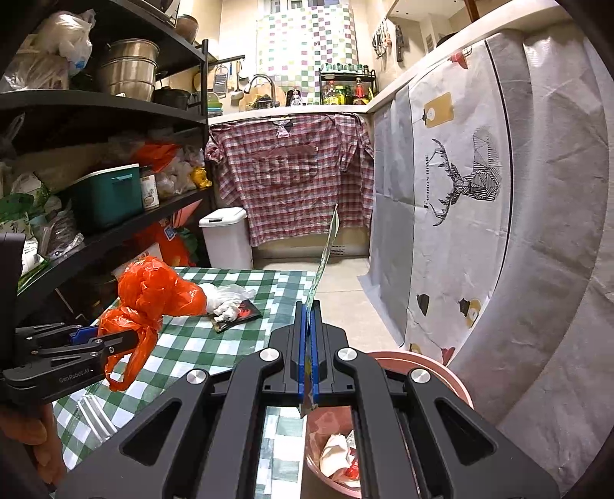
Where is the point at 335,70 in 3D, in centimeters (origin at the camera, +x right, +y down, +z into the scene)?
(19.9, -126.5, 127.4)

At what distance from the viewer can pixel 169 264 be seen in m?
0.817

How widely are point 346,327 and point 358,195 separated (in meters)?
0.680

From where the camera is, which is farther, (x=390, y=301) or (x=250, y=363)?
(x=390, y=301)

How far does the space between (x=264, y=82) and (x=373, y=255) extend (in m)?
1.334

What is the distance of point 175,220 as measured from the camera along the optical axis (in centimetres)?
86.5

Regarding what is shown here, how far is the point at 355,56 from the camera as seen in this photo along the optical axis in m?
1.297

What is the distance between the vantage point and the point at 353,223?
4.056 ft

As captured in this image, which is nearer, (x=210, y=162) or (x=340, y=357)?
(x=340, y=357)

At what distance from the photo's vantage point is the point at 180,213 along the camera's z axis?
869mm

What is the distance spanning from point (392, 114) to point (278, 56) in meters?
1.361

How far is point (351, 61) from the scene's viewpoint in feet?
4.260

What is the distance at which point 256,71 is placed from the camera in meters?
1.370

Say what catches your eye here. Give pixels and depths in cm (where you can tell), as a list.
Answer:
- black-red wrapper (240, 318): 39.2 cm
- table (269, 284): 50.8 cm
- black shelf rack (114, 106)
- pink bin (430, 369)
- covered cabinet (479, 230): 32.2 cm
- pale green printed pouch (326, 250)

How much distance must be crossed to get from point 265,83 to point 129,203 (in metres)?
1.263

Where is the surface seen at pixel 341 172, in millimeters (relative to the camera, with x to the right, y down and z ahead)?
(176, -395, 1127)

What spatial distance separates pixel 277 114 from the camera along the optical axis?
1.007 metres

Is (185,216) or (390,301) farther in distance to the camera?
(185,216)
